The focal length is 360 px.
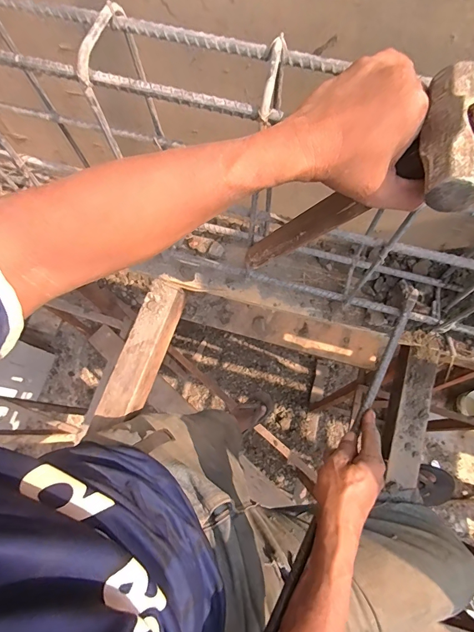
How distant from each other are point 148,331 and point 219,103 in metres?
0.419

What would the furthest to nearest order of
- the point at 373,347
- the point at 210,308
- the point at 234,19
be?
the point at 210,308 > the point at 373,347 > the point at 234,19

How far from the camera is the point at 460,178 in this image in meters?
0.232

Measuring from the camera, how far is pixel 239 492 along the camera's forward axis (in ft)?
1.780

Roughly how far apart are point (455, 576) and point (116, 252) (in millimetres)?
568

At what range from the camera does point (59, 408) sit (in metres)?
2.615

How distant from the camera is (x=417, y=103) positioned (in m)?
0.254

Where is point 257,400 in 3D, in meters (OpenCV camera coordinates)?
(0.077, 0.308, 1.297)

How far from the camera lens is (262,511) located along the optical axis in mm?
534

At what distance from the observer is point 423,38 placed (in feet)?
1.139

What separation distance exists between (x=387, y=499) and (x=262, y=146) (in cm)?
52.6

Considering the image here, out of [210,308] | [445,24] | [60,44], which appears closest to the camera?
[445,24]

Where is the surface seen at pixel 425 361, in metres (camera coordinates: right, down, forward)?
(0.323, 0.079, 0.602)

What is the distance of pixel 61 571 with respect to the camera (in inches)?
9.84

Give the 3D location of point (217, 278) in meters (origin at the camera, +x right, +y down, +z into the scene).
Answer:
(-0.035, -0.067, 0.669)

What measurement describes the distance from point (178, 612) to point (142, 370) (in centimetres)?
37.5

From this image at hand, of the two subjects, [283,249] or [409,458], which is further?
[409,458]

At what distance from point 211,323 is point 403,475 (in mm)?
1318

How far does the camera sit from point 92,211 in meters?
0.269

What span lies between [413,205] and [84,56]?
310 mm

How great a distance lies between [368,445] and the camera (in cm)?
41.0

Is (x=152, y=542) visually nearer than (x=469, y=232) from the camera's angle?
Yes

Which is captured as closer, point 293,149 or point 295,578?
point 293,149
